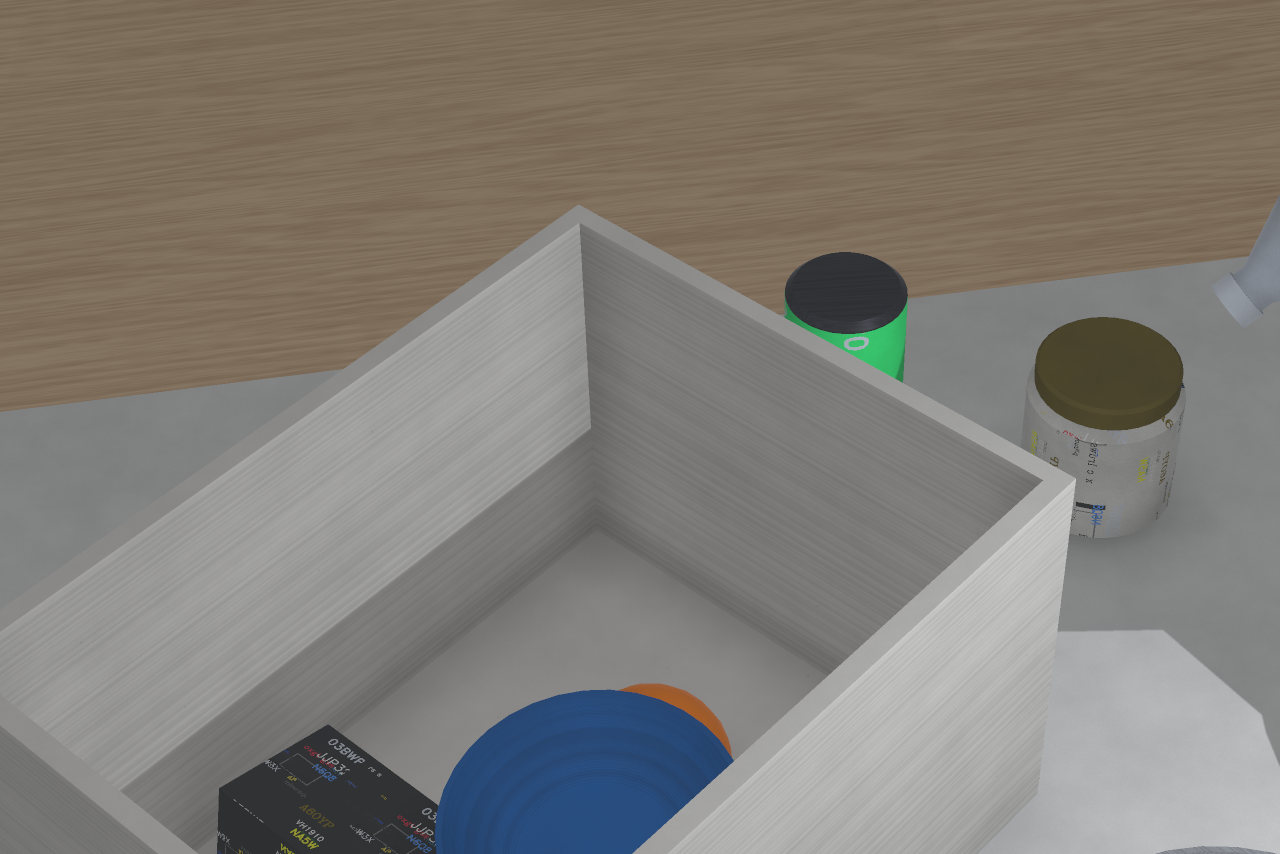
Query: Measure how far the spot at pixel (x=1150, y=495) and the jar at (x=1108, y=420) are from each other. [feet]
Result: Somewhere around 0.2 ft.
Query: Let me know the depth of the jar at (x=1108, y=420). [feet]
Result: Approximately 4.4 ft.
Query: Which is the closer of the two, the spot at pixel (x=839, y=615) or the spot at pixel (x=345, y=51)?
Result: The spot at pixel (x=839, y=615) is in front.
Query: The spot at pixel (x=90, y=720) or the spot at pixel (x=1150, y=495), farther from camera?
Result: The spot at pixel (x=1150, y=495) sits farther back.
